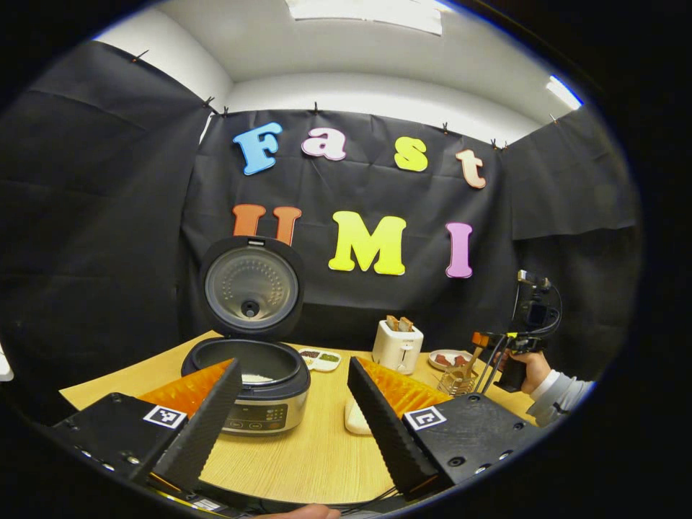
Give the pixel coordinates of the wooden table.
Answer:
[305,462]

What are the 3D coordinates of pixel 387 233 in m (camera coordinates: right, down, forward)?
(0.191, -0.134, 1.029)

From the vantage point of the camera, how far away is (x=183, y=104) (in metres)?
0.679

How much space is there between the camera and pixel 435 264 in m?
1.018

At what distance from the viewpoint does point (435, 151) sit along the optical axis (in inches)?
42.48

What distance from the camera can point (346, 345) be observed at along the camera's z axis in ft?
3.129

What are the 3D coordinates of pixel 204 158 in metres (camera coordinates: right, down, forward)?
(-0.692, -0.596, 0.900)

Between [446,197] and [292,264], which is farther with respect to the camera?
[446,197]

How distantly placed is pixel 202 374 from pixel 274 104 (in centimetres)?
161.3

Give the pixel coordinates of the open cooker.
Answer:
(258,375)

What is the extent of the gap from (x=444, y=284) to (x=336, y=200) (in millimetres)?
667

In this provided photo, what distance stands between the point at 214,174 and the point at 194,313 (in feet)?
2.538

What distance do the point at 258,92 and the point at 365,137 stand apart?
2.959 ft

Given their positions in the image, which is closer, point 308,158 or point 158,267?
point 158,267

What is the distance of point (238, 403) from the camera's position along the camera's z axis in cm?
22.9

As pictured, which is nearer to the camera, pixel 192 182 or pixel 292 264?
pixel 292 264

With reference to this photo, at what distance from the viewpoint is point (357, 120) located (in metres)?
1.049

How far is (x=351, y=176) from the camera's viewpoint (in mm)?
1030

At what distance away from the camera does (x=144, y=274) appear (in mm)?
659
